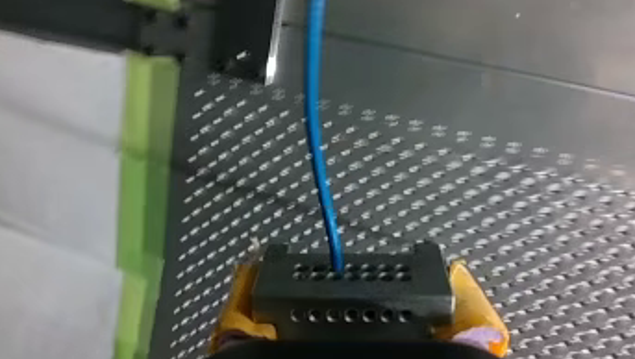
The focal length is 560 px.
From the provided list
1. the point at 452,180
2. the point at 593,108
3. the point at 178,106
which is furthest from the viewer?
the point at 178,106

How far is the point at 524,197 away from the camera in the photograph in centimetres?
44.5

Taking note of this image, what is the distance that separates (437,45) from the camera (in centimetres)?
43.4

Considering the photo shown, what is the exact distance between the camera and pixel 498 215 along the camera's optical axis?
1.492ft

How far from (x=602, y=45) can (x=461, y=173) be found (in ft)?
0.450

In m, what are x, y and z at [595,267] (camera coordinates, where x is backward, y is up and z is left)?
(-0.444, -0.072, -0.226)

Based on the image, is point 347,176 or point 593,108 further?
point 347,176

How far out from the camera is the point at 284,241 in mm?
516

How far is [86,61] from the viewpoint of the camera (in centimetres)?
52.5

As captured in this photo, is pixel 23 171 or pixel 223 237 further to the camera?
pixel 23 171

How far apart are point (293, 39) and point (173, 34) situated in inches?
4.24

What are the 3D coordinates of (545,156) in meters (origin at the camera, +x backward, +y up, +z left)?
(-0.432, 0.018, -0.179)

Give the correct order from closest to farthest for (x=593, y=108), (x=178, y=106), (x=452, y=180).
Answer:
(x=593, y=108) < (x=452, y=180) < (x=178, y=106)

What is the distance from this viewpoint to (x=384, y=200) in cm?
47.9

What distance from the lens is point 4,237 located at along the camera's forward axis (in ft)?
2.003

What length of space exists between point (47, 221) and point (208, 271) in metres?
0.181

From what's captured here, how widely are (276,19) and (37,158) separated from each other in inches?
11.31

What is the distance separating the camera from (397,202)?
18.74 inches

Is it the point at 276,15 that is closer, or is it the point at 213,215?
the point at 276,15

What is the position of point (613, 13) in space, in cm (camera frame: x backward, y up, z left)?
(-39.5, 11.8, -21.0)

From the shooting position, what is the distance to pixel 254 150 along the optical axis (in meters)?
0.500

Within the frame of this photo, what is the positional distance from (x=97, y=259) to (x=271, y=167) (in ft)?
0.728

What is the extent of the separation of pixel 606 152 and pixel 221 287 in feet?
1.191
